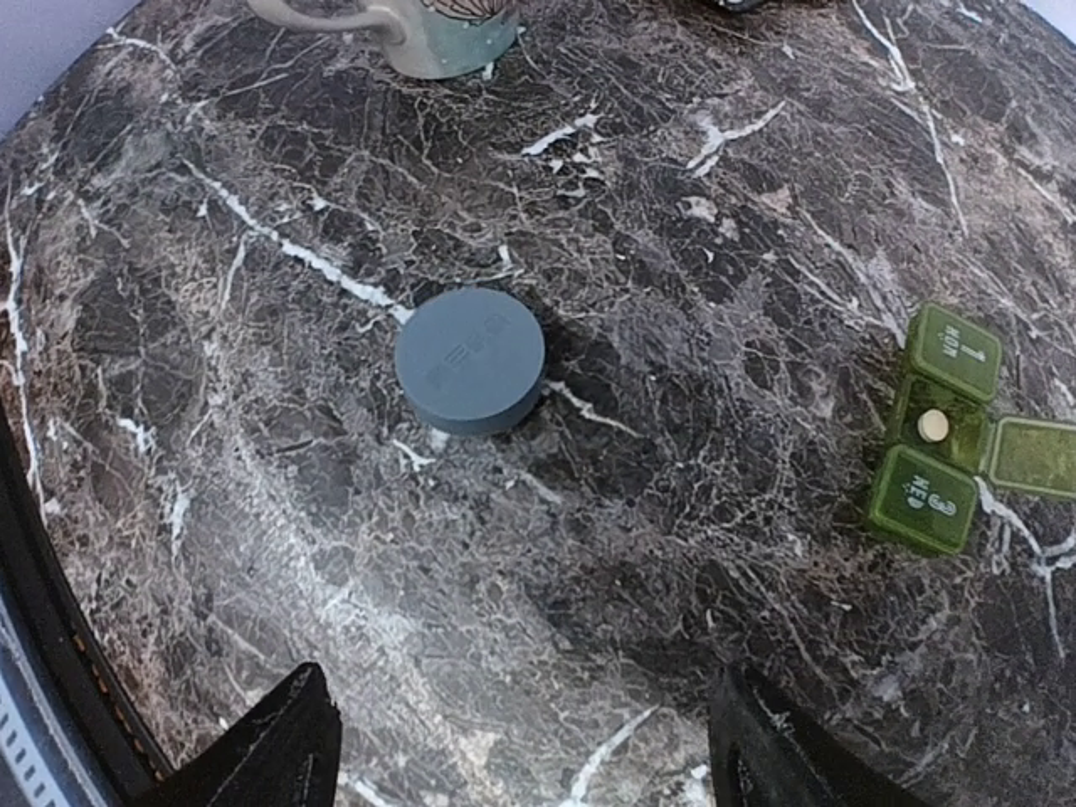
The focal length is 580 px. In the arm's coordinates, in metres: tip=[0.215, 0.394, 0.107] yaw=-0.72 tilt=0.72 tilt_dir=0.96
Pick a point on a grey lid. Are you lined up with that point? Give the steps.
Grey lid: at (473, 345)
Spot straight below the gripper: (552, 632)
Gap right in the picture: about -0.024 m
Gap up in the picture: about 0.096 m
Picture right, in the arm's axes = (cos(yaw), sin(yaw)) = (cos(-0.72), sin(-0.72)) = (0.752, -0.659)
Picture up, in the arm's axes = (-sin(yaw), cos(yaw)) = (0.659, 0.752)
Move = gap right * picture right + gap up * picture up = -0.024 * (0.752, -0.659) + 0.096 * (0.659, 0.752) = (0.045, 0.088) m
Target = tip + move = (0.215, 0.394) + (0.045, 0.088) = (0.260, 0.482) m
Distance to move = sqrt(0.045^2 + 0.088^2) = 0.099 m
Lined up (within 0.02 m)? 0.099 >= 0.02, so no
